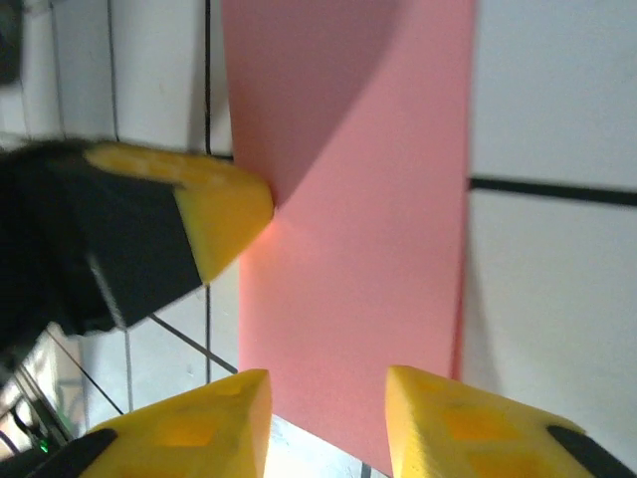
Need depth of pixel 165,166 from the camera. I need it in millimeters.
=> 138 millimeters
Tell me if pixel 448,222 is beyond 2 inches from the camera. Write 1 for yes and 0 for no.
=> 1
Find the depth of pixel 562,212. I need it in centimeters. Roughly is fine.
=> 9 centimeters
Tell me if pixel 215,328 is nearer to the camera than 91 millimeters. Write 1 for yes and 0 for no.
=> 0
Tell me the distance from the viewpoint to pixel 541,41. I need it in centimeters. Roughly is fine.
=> 9 centimeters
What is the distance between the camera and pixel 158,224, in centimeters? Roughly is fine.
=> 12 centimeters
